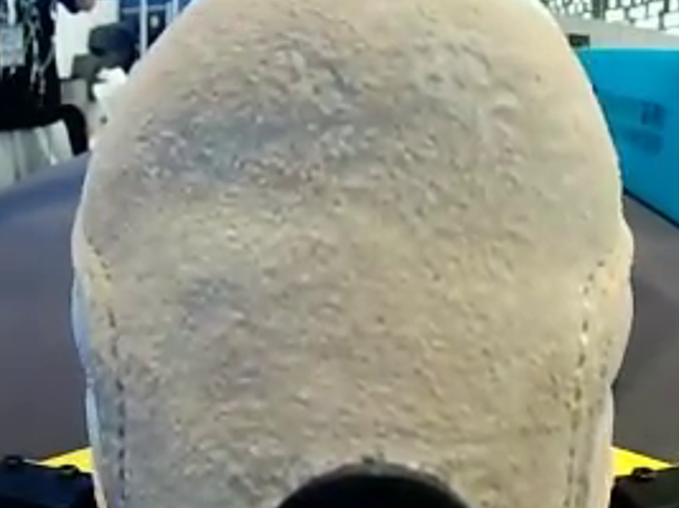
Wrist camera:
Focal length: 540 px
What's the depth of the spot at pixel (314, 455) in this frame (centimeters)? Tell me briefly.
The depth of the spot at pixel (314, 455) is 5.3 centimetres.
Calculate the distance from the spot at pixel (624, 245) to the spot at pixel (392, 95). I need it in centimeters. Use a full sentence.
A straight line from the spot at pixel (624, 245) to the spot at pixel (392, 95) would be 3.6 centimetres long.
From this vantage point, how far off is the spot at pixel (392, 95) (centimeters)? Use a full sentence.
Relative to the camera, the spot at pixel (392, 95) sits at a depth of 5.4 centimetres.
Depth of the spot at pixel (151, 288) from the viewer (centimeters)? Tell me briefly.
The spot at pixel (151, 288) sits 5.8 centimetres from the camera.
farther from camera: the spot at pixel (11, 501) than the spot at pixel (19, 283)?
No
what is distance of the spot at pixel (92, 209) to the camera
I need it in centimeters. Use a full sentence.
In this image, the depth of the spot at pixel (92, 209) is roughly 6.1 centimetres.
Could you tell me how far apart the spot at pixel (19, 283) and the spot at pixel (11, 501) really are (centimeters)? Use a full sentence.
The vector from the spot at pixel (19, 283) to the spot at pixel (11, 501) has a length of 24.0 centimetres.
